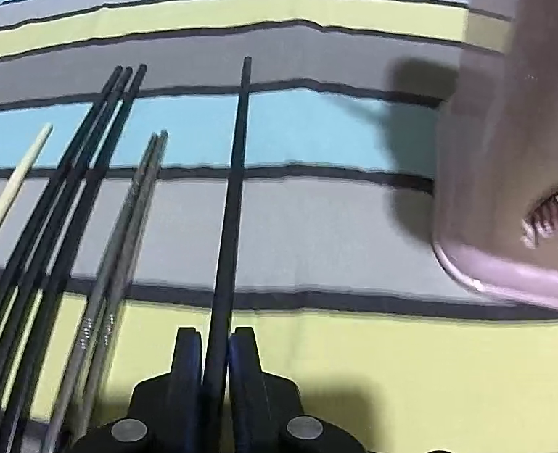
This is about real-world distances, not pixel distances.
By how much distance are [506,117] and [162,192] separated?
121mm

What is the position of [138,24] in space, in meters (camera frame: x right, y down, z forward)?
(-0.082, -0.125, 0.243)

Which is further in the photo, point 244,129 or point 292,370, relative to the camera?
point 244,129

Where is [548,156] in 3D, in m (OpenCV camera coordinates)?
(0.067, -0.017, 0.094)

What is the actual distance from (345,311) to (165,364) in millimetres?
56

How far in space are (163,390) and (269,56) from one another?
0.172 meters

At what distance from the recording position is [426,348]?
0.125 metres

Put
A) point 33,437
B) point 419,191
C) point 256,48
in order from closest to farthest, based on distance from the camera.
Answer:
point 33,437 → point 419,191 → point 256,48

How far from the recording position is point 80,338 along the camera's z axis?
0.425 ft

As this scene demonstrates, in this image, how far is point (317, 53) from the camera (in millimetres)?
211

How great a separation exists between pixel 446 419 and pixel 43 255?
146 millimetres

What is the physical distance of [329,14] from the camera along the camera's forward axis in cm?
23.6

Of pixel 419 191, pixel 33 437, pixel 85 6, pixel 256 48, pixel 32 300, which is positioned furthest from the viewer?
pixel 85 6

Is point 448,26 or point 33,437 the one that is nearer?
point 33,437

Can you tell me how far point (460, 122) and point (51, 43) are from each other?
0.796 ft

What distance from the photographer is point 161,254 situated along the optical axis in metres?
0.148

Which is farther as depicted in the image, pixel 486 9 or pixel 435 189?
pixel 435 189

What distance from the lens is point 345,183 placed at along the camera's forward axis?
163mm

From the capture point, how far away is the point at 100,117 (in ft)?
0.632

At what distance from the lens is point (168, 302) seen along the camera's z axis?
0.137 meters

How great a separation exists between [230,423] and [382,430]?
0.139ft

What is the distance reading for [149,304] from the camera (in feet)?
0.448

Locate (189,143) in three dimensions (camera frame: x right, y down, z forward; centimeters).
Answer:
(-3.6, -3.4, 17.8)
